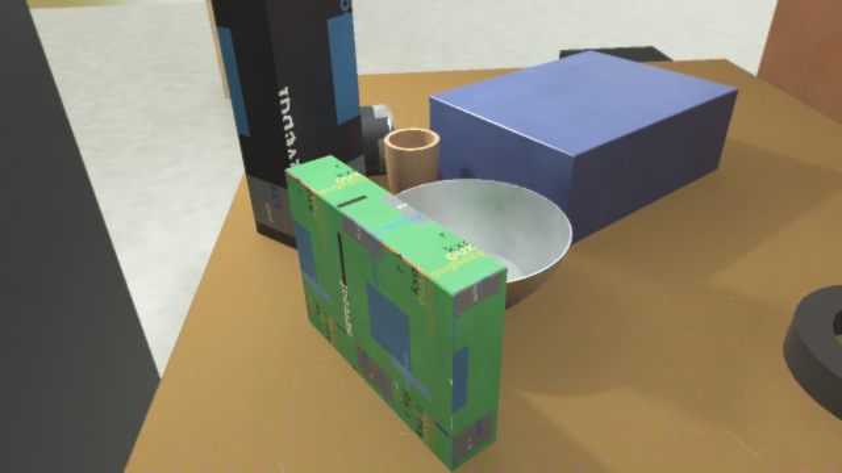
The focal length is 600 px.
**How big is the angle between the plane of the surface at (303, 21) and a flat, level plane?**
90°

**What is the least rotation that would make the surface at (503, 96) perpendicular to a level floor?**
90°

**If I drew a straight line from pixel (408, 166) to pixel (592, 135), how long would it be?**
0.148 meters

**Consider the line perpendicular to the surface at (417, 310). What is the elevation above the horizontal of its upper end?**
0°

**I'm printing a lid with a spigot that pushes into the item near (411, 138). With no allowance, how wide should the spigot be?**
0.040 meters

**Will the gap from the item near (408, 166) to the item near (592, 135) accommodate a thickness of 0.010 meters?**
yep

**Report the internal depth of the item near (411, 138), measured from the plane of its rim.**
0.050 meters

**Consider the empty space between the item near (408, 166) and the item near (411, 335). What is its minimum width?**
0.131 meters

